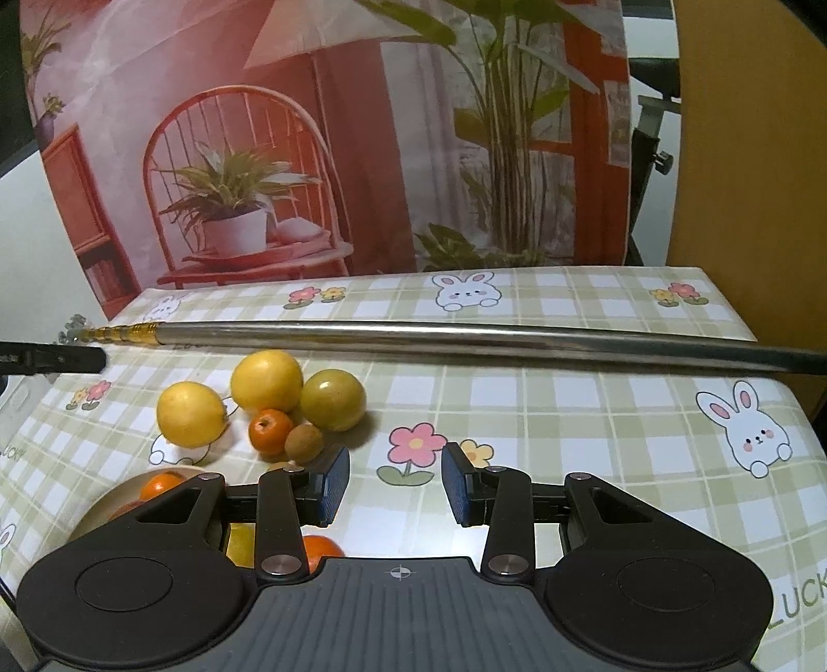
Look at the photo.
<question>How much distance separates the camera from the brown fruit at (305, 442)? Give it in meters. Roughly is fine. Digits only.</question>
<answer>0.27</answer>
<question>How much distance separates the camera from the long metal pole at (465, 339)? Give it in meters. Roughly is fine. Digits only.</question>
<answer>0.33</answer>
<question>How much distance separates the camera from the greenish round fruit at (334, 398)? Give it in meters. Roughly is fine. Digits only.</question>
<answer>0.28</answer>
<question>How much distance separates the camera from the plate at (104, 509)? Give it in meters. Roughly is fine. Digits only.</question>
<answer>0.23</answer>
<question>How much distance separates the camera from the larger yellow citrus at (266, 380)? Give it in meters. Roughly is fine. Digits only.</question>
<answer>0.30</answer>
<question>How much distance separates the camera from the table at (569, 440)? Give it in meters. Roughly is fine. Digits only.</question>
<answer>0.25</answer>
